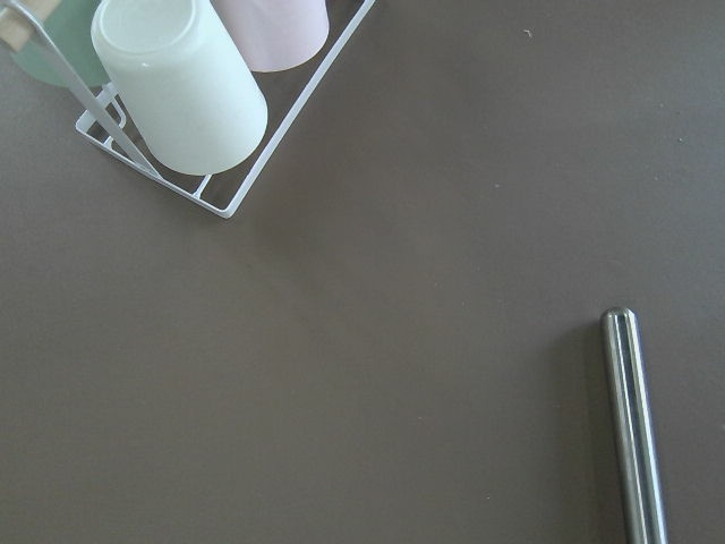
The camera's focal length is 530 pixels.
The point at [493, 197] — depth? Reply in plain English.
In this image, the depth of the point at [493, 197] is roughly 16.0 inches.
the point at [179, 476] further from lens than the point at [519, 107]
no
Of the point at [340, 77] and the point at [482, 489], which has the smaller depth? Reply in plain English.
In this photo, of the point at [340, 77] and the point at [482, 489], the one closer to the camera is the point at [482, 489].
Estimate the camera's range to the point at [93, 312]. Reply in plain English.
The camera sees the point at [93, 312] at a depth of 14.8 inches.
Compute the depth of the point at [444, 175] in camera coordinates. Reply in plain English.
The distance between the camera and the point at [444, 175] comes out to 16.1 inches.
